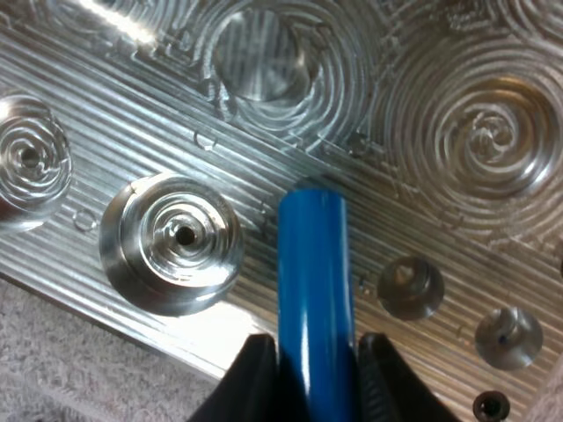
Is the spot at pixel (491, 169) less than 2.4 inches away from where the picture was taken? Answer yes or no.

no

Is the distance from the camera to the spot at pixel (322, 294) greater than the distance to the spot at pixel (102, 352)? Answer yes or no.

no

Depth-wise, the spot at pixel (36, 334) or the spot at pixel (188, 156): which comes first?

the spot at pixel (188, 156)

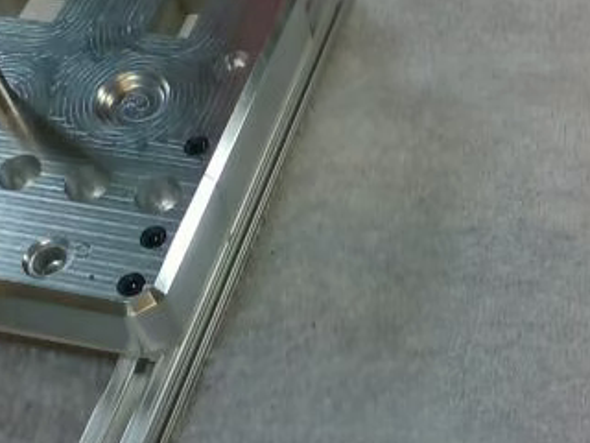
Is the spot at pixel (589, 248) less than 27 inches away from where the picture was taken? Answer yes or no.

yes

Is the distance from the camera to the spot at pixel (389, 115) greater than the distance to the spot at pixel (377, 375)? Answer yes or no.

yes

